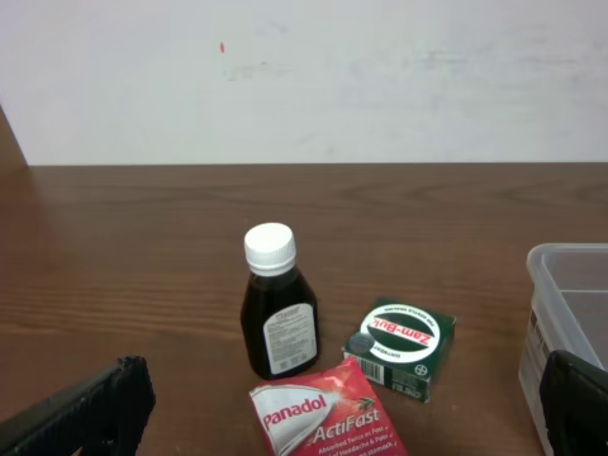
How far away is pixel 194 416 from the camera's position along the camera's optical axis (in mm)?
275

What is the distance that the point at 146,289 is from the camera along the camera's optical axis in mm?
396

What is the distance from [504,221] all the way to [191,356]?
35.1 cm

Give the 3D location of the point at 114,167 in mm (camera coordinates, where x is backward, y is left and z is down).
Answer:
(-666, 294, -94)

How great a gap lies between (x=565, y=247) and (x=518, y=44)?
372 mm

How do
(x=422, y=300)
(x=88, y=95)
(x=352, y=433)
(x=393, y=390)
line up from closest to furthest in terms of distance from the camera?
1. (x=352, y=433)
2. (x=393, y=390)
3. (x=422, y=300)
4. (x=88, y=95)

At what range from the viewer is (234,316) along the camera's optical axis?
35.4cm

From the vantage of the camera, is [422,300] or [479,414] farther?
[422,300]

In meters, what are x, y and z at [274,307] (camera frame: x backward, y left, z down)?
(-0.257, 0.018, 0.049)

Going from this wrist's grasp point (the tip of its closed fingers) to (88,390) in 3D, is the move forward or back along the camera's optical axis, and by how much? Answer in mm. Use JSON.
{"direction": "back", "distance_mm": 18}

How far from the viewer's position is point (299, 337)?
277mm

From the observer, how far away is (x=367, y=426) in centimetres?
21.9

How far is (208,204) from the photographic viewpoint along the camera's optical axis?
1.751 feet

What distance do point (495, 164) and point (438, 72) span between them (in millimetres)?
157

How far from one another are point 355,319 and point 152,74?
45.8 cm

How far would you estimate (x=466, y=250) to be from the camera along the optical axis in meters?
0.41

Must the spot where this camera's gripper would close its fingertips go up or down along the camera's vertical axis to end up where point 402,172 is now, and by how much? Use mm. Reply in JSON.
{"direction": "up", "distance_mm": 112}

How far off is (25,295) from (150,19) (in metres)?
0.37

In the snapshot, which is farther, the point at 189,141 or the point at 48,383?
the point at 189,141

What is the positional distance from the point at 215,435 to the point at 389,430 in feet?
0.37

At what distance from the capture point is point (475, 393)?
0.878ft

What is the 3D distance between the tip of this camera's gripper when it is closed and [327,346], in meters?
0.23

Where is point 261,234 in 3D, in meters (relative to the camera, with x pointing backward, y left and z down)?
(-0.254, 0.025, 0.004)

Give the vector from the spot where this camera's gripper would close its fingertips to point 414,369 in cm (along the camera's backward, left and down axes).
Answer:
(-16.6, -6.5, 5.7)

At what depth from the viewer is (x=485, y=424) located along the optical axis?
0.25 metres

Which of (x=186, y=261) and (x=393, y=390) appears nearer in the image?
(x=393, y=390)

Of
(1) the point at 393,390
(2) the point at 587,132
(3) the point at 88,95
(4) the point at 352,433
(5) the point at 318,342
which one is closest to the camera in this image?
(4) the point at 352,433
